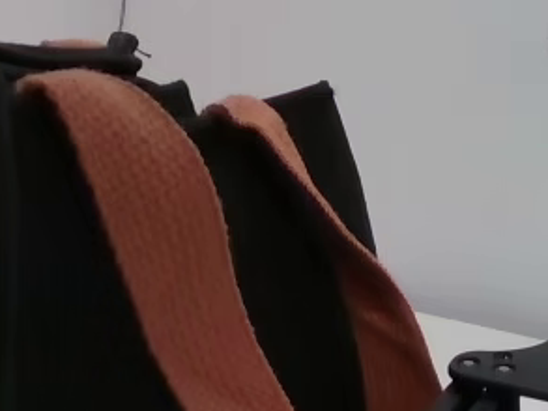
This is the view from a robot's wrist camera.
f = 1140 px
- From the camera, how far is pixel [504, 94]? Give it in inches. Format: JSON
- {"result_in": 32.6}
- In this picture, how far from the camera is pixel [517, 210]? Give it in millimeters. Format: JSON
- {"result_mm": 842}
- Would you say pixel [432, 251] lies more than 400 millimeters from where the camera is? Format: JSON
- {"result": true}
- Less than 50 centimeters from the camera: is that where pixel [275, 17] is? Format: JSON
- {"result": false}
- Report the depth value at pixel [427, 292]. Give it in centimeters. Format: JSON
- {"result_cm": 87.1}
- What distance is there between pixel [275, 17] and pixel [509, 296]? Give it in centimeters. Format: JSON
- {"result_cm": 27.4}
